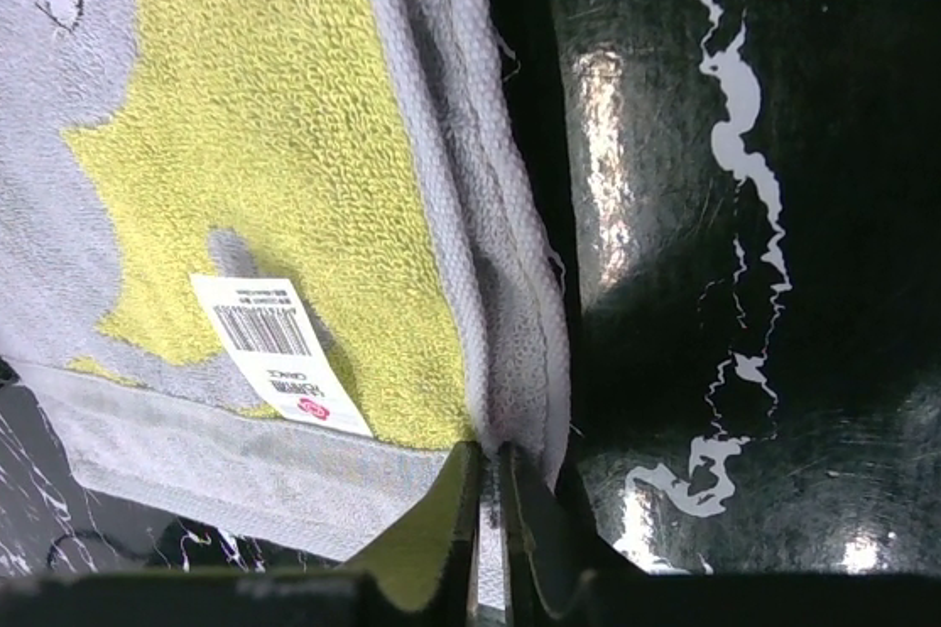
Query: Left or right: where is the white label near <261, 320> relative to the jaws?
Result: left
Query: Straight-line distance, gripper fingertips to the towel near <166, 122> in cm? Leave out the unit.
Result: 10.2
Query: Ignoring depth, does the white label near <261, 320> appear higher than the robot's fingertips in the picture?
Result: yes
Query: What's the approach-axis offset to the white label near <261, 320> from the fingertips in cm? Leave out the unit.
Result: 3.0
